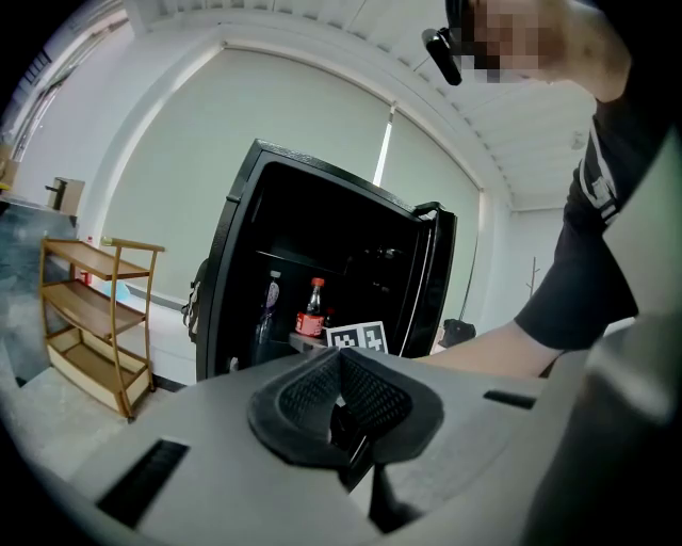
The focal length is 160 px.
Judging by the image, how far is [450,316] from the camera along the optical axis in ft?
5.673

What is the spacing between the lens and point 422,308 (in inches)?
11.30

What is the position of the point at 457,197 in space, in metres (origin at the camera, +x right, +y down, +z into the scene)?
(1.425, -0.904, 1.630)

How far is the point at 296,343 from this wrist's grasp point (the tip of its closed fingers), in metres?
0.244

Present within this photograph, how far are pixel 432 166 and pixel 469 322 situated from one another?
1986mm

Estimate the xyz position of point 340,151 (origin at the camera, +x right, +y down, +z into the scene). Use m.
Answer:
(-0.010, -0.886, 1.035)

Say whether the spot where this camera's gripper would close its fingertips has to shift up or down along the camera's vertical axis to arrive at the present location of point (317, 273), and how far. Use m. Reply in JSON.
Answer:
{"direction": "up", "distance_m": 0.045}

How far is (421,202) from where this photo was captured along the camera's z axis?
53.72 inches

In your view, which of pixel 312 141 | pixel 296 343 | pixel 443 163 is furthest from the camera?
pixel 443 163

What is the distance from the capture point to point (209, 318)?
0.193m

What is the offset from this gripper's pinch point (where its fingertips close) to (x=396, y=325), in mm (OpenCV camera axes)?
(109, 63, 212)

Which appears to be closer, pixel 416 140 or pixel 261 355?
pixel 261 355

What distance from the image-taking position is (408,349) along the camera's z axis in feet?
0.951

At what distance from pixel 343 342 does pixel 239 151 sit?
121.4cm

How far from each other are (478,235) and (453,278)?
0.941m

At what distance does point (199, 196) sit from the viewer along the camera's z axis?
2.370 ft

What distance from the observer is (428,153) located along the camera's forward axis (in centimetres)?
139.3

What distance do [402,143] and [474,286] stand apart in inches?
77.74

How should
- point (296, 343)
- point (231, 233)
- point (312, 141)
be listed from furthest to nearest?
1. point (312, 141)
2. point (296, 343)
3. point (231, 233)

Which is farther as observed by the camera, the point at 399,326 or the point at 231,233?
the point at 399,326

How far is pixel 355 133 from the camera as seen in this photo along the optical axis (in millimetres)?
1067

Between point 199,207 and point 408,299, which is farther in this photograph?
point 199,207

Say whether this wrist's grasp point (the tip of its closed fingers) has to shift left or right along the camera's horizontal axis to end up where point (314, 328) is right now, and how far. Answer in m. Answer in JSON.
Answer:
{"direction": "left", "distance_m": 0.067}

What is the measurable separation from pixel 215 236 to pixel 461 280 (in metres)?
2.328

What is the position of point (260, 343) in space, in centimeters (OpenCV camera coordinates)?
(-26.4, 23.7, 46.4)

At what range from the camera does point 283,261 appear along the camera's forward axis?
1.718 ft

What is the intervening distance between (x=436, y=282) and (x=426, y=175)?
163.3 cm
